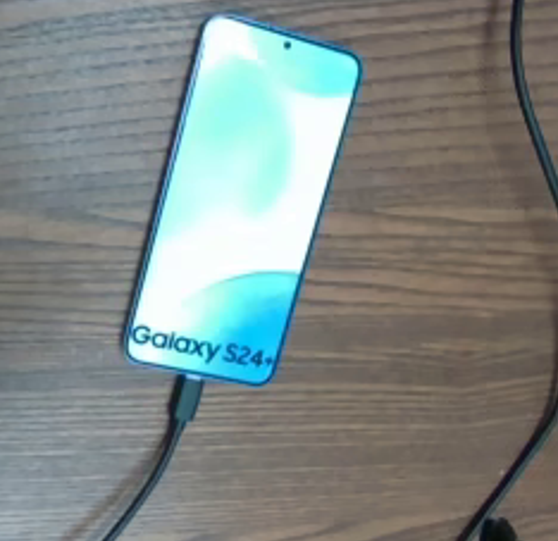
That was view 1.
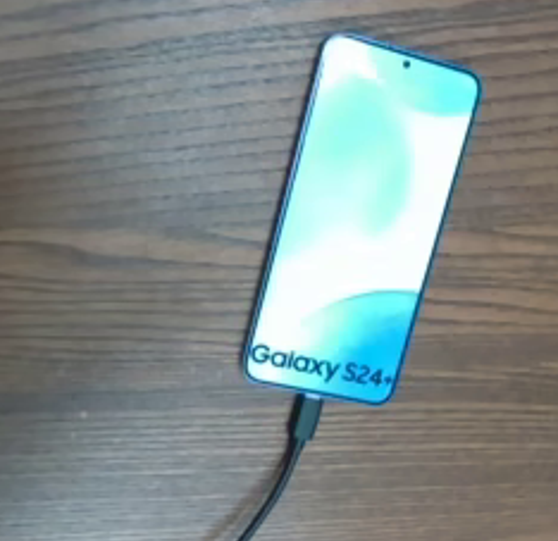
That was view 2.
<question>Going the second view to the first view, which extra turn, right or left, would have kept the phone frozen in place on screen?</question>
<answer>left</answer>
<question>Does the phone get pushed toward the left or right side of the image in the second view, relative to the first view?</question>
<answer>right</answer>
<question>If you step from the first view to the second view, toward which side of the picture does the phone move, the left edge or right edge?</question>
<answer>right edge</answer>
